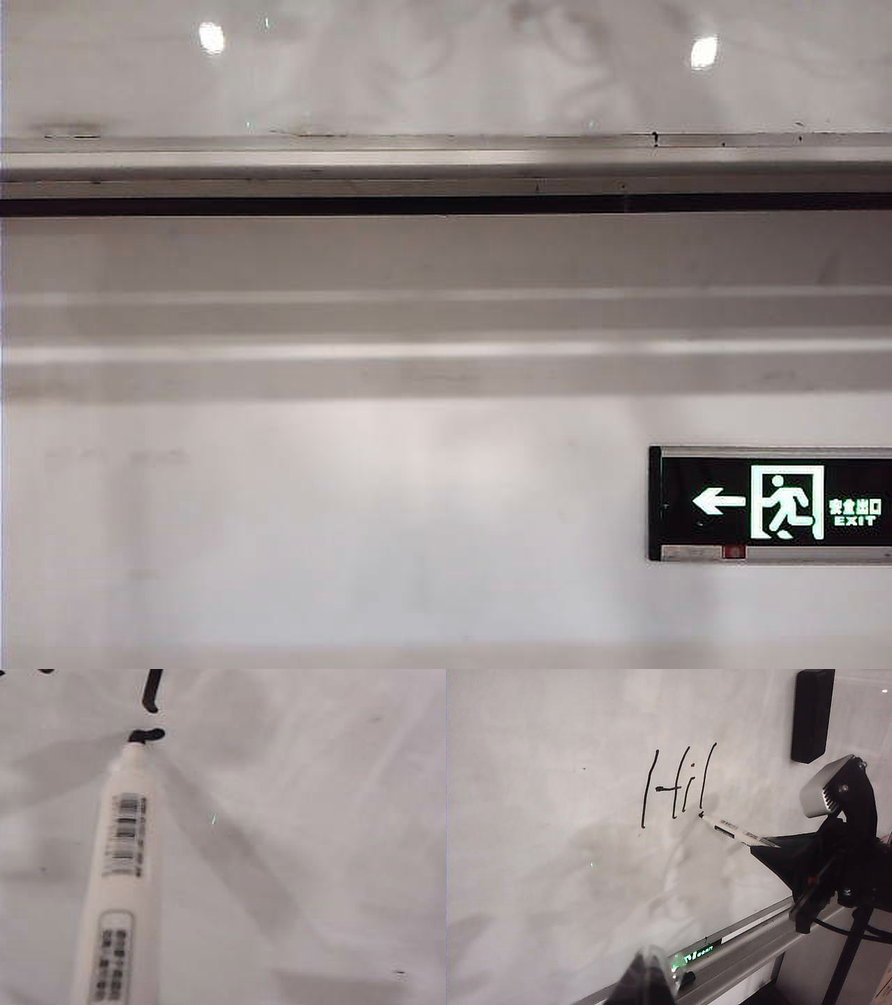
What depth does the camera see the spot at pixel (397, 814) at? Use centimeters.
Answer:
16.8
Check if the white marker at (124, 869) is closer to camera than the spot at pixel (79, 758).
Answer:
Yes.
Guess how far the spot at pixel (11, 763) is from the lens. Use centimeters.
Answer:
16.6
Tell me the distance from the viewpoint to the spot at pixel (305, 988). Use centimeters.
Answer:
21.2
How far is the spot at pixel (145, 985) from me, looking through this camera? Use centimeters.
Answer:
10.1
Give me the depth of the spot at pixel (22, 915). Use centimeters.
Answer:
20.3
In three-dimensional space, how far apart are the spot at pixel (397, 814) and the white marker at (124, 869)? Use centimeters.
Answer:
8.3
